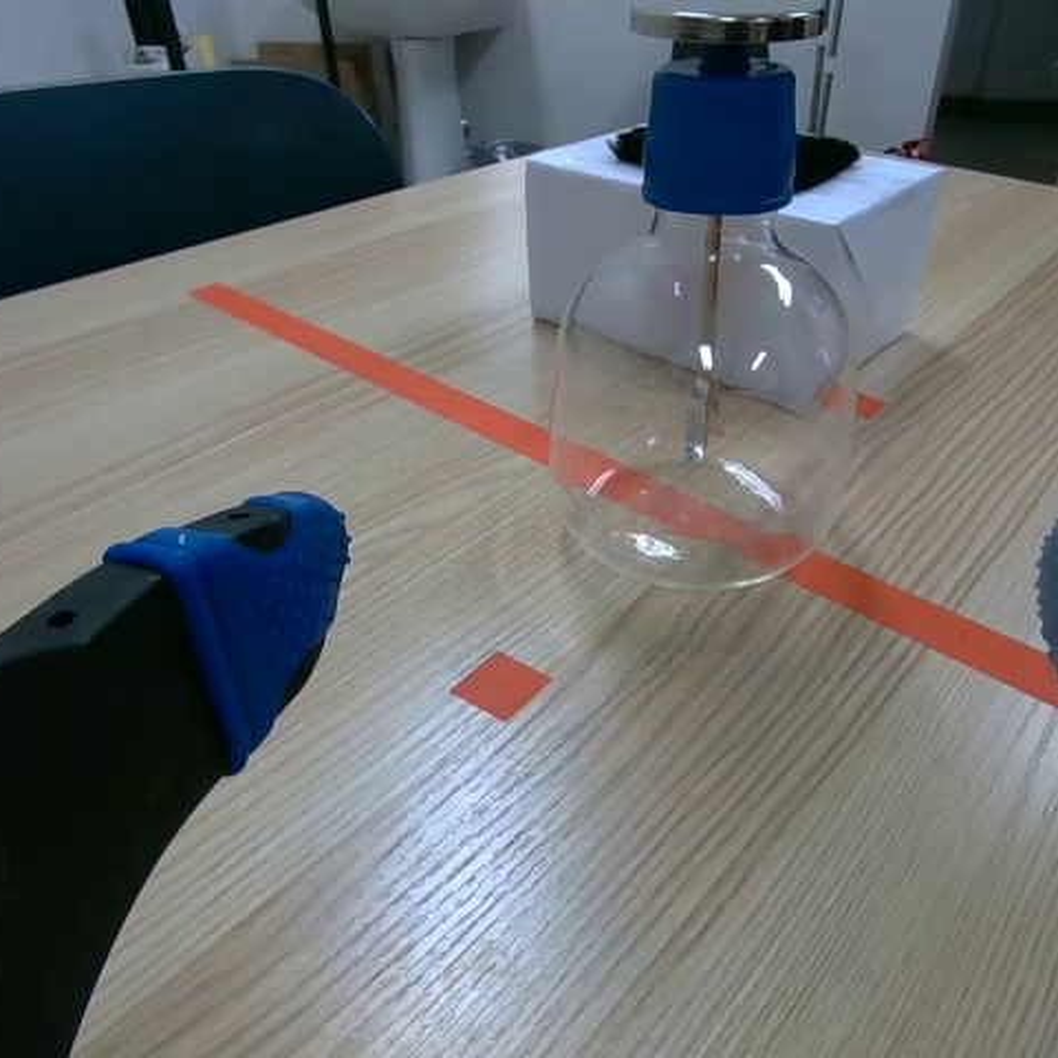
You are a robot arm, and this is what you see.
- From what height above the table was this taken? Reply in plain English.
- It's 0.175 meters up.
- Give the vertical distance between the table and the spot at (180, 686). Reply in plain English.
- It's 0.114 meters up.
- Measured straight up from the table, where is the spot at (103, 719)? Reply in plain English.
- Its height is 0.119 meters.
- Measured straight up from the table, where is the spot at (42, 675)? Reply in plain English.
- Its height is 0.126 meters.
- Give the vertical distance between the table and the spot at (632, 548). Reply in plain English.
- It's 0.018 meters up.
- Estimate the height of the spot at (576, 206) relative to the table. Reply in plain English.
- Its height is 0.061 meters.
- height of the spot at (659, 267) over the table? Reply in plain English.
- Its height is 0.094 meters.
